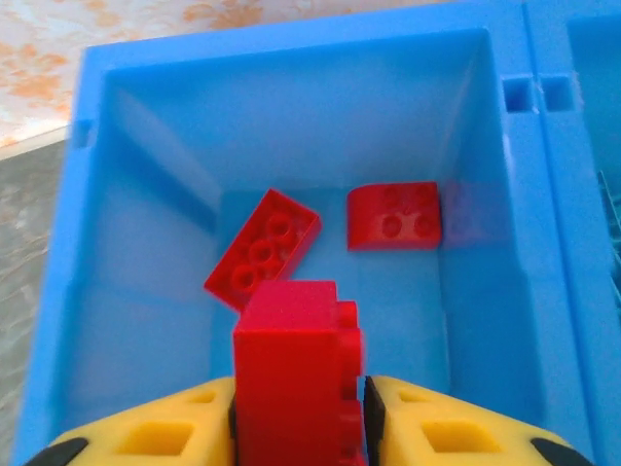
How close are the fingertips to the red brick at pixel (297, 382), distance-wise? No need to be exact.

~3 cm

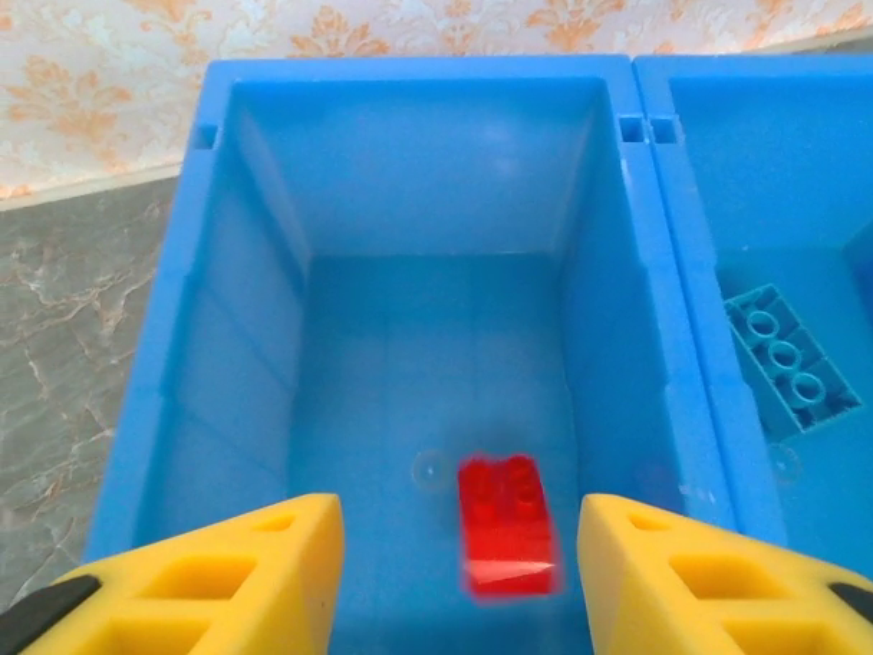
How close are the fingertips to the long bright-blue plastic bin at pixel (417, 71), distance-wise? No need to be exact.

~16 cm

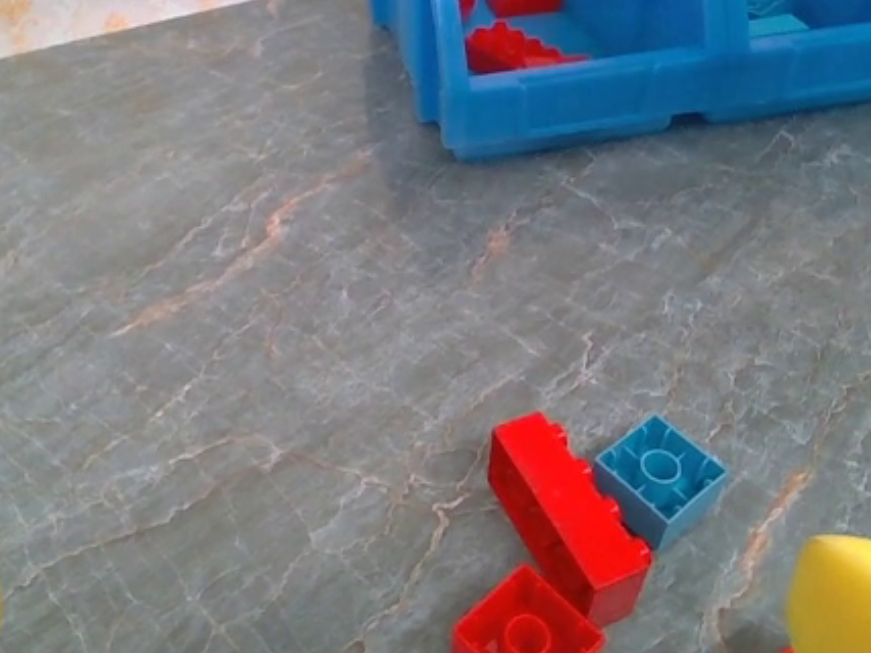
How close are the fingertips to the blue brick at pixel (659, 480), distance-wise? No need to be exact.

~20 cm

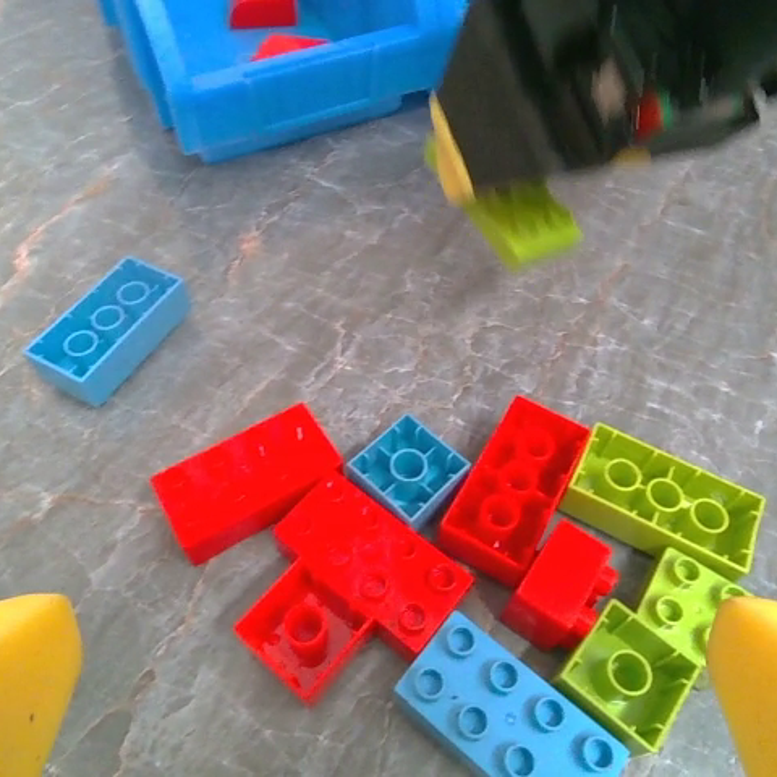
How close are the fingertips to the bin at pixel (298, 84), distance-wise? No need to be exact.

~31 cm

